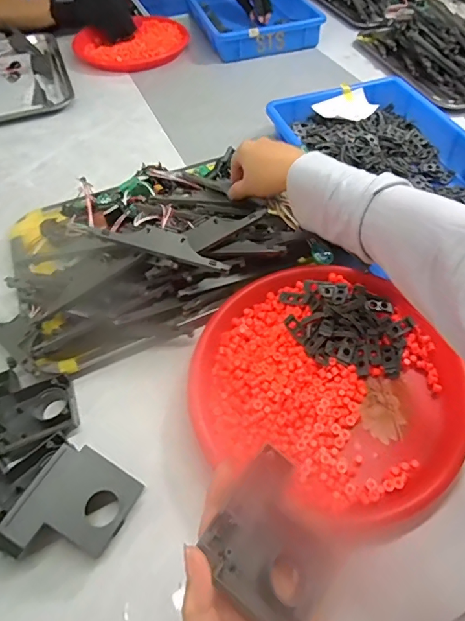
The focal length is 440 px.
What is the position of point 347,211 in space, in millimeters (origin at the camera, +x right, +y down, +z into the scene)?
(102, -87, 368)

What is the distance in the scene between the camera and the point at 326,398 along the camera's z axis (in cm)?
41.8

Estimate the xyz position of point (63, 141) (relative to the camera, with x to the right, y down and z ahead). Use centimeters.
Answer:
(-28.1, -28.6, 73.7)

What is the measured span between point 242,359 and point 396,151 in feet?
1.35

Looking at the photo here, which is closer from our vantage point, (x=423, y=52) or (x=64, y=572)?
(x=64, y=572)

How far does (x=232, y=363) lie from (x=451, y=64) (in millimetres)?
693

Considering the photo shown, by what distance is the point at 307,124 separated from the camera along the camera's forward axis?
2.200 ft

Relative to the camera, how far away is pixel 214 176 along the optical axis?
0.56 metres

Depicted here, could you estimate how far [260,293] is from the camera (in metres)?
0.49

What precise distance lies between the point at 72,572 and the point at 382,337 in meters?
0.33

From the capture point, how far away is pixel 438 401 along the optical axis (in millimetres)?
418

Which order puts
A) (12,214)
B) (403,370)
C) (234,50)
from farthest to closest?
(234,50)
(12,214)
(403,370)

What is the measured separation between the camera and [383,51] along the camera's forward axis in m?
0.81

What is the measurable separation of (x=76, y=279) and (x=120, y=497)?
0.695 feet

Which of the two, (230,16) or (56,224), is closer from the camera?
(56,224)

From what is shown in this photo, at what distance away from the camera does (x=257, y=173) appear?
1.486ft

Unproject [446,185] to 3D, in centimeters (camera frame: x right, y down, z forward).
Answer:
(31.3, -18.2, 58.9)

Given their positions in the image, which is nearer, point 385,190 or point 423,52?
point 385,190

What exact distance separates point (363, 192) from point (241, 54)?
67.6cm

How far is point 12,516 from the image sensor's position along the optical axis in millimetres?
360

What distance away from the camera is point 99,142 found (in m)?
0.73

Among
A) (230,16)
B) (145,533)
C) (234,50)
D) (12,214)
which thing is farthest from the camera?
(230,16)

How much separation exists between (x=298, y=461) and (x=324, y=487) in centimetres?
2.9
